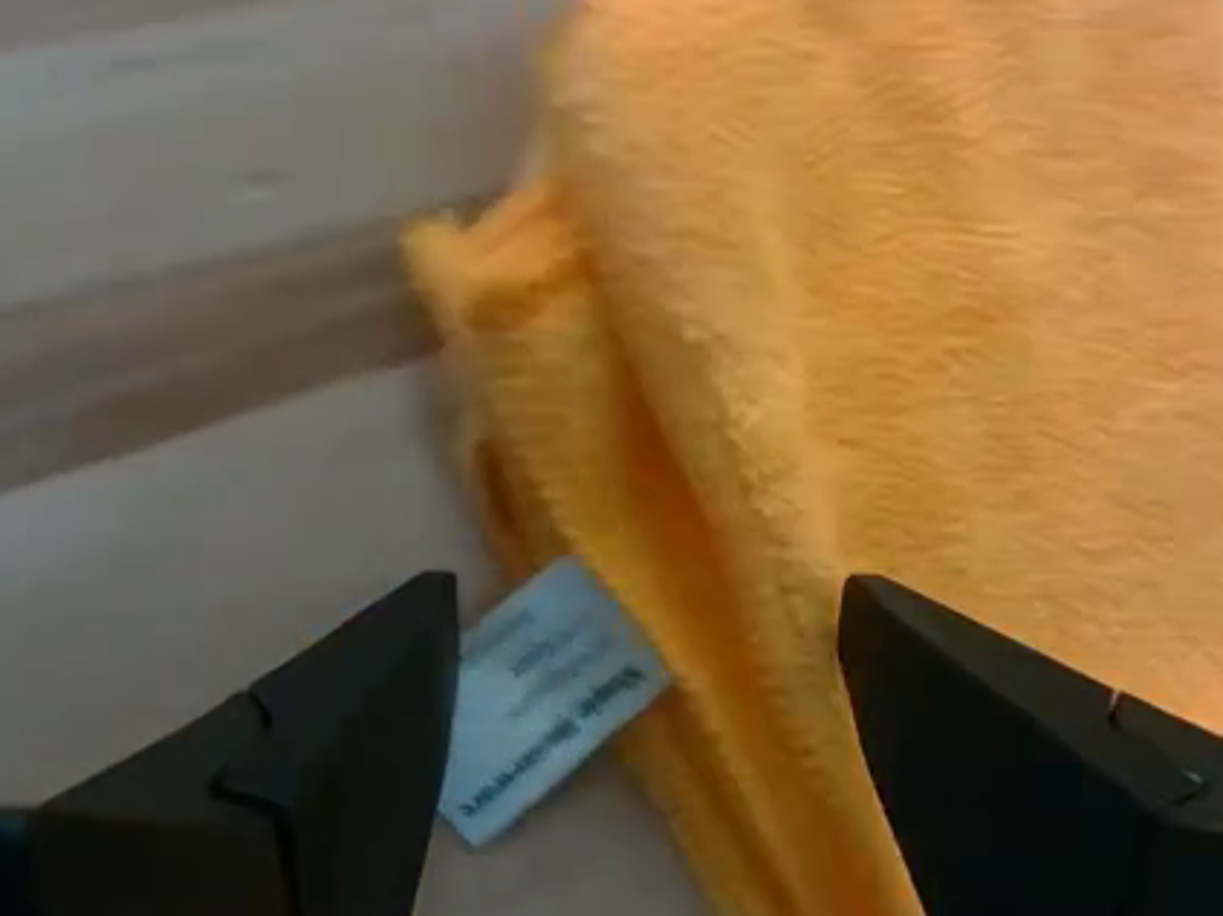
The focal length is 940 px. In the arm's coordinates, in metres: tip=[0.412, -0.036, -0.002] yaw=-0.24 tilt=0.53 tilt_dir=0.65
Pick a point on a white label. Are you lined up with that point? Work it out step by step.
White label: at (550, 694)
Spot straight below the gripper: (664, 621)
Gap right in the picture ≈ -0.012 m
Gap up in the picture ≈ -0.008 m
Picture right, in the arm's axes = (cos(yaw), sin(yaw)) = (cos(-0.24), sin(-0.24)) = (0.971, -0.238)
Picture up, in the arm's axes = (-sin(yaw), cos(yaw)) = (0.238, 0.971)
Move = gap right × picture right + gap up × picture up = -0.012 × (0.971, -0.238) + (-0.008) × (0.238, 0.971) = (-0.014, -0.005) m
New position = tip + move = (0.412, -0.036) + (-0.014, -0.005) = (0.398, -0.041) m
Length of the move = √((-0.014)² + (-0.005)²) = 0.015 m
Lined up (within 0.02 m)? 0.015 < 0.02, so yes
